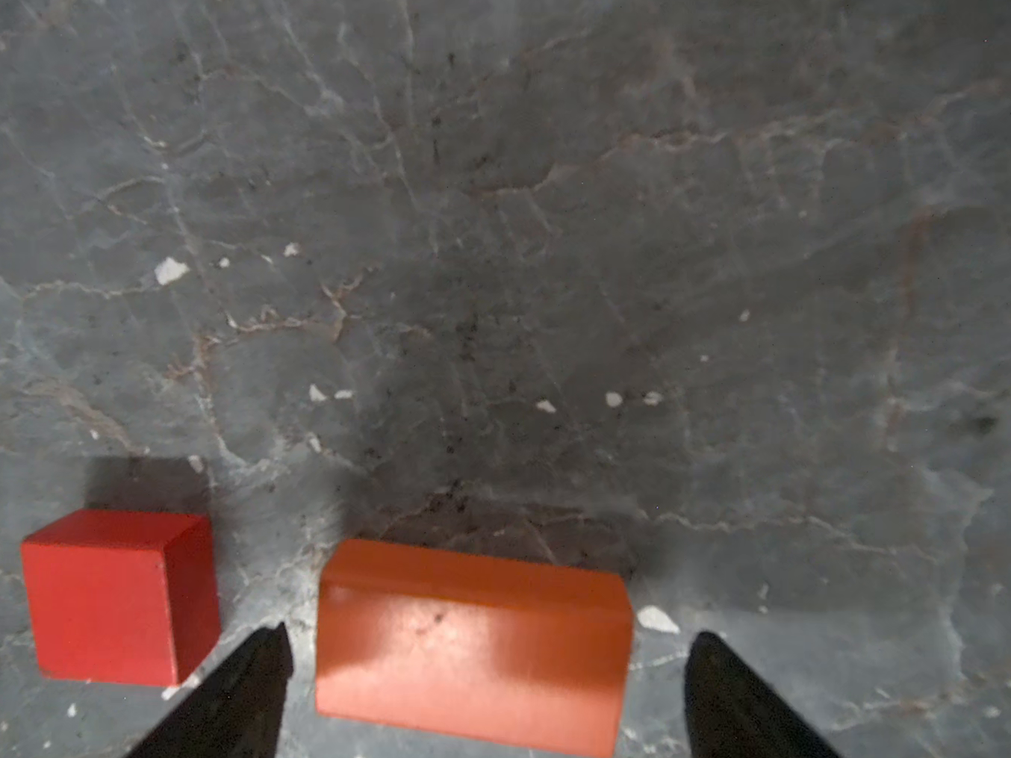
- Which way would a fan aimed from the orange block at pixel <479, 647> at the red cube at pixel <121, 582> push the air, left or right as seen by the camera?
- left
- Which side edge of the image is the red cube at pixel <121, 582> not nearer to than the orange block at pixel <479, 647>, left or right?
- right
